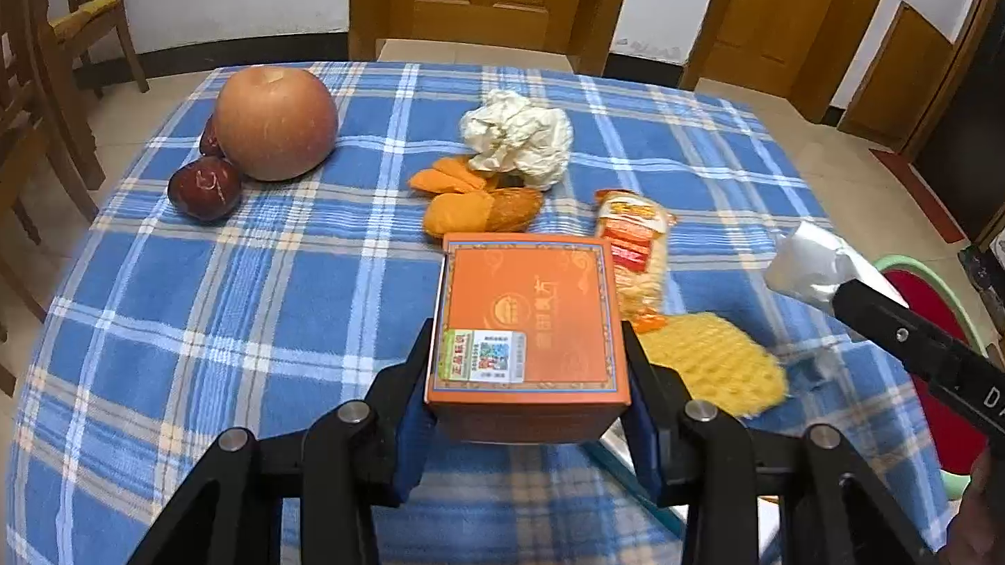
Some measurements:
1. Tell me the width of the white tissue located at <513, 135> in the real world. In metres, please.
0.041
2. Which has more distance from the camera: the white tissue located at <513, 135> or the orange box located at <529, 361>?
white tissue
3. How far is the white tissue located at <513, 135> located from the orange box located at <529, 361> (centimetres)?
14.8
